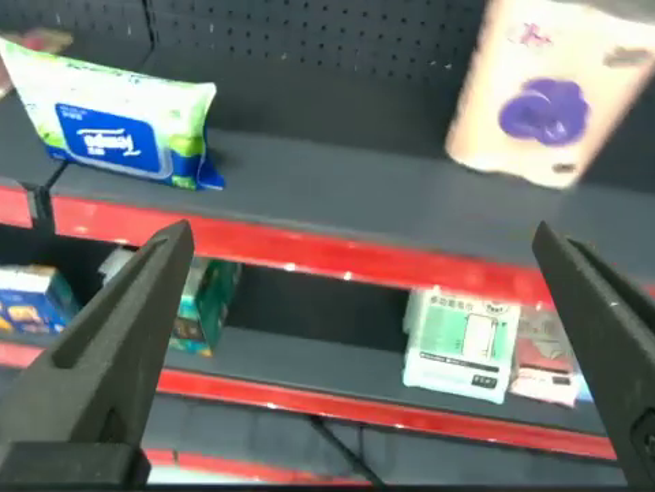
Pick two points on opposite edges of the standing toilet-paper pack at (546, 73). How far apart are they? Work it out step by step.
Actual span ~ 16.3 cm
Opposite edges: (473, 53), (634, 99)
Span in the image = sqrt((634 - 473)**2 + (99 - 53)**2) = 167 px
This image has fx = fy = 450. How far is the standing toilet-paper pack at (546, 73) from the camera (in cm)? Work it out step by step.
Depth = focal length * actual span / span in the image = 450 * 16.3 / 167 = 43.9 cm
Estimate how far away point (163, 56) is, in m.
0.62
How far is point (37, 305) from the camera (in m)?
0.74
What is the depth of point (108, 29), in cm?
62.6
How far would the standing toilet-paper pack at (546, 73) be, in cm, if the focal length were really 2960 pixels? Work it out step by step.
Depth = focal length * actual span / span in the image = 2960 * 16.3 / 167 = 288.9 cm
